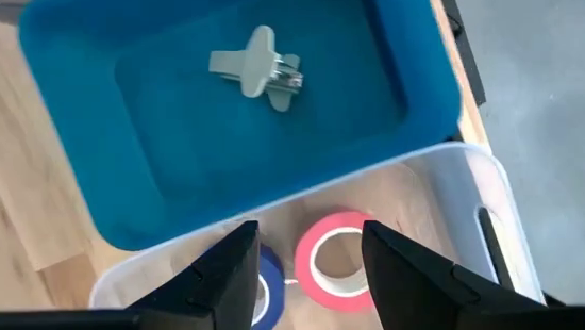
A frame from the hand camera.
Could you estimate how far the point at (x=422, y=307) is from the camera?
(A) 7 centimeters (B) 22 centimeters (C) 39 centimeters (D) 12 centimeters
A
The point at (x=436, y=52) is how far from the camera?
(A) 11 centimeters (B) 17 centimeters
B
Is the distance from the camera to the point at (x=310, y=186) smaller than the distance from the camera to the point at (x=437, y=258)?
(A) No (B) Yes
A
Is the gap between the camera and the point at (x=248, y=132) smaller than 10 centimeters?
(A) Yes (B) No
B
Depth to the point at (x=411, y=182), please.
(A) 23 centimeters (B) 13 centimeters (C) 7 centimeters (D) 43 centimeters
A
